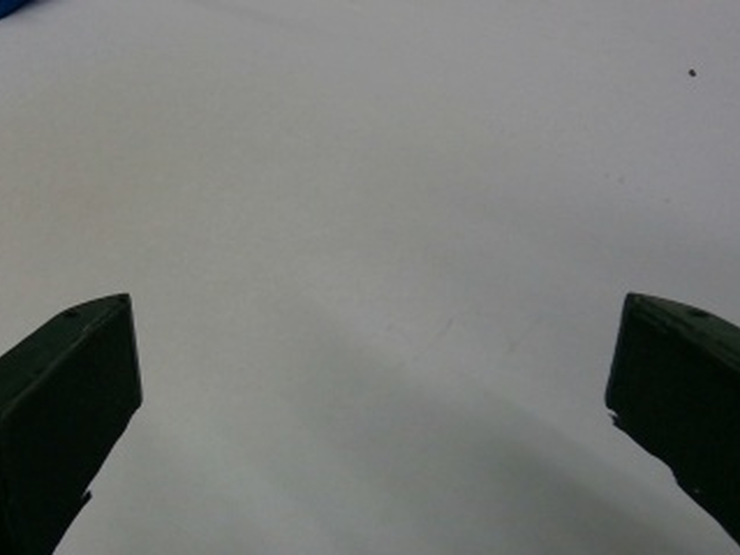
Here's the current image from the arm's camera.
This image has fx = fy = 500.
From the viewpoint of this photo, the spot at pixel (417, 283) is 6.4 inches away.
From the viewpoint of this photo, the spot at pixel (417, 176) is 7.5 inches away.
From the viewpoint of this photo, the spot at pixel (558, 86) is 8.3 inches away.
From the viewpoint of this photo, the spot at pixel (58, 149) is 9.0 inches away.
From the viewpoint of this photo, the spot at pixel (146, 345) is 6.2 inches away.
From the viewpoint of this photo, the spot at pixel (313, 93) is 9.0 inches away.
